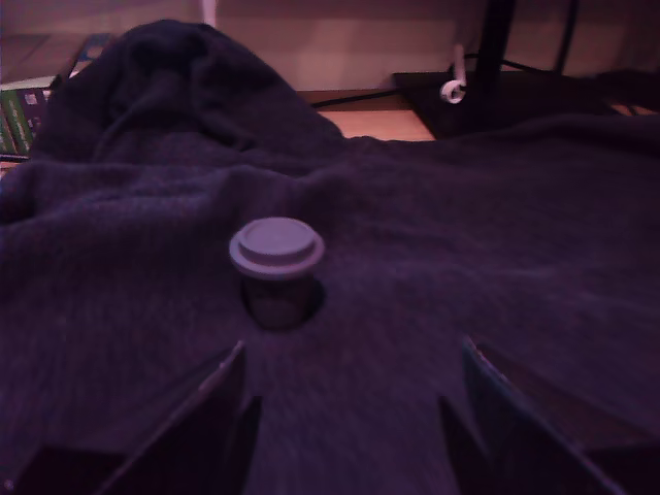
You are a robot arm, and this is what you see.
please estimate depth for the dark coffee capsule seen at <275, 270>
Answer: 17 cm.
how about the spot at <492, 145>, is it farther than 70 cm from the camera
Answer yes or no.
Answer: No.
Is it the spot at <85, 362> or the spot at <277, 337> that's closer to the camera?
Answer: The spot at <85, 362>.
